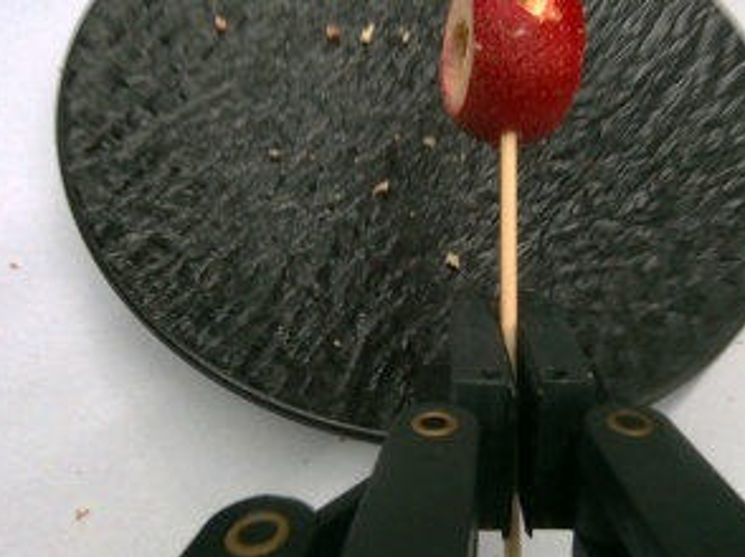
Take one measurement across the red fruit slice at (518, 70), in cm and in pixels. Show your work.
Real size ≈ 2.6 cm
Endpoints: (442, 70), (579, 70)
Apparent size = 579 - 442 = 137 px
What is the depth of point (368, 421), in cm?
11.9
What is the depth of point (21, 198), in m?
0.153
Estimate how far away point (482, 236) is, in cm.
15.6
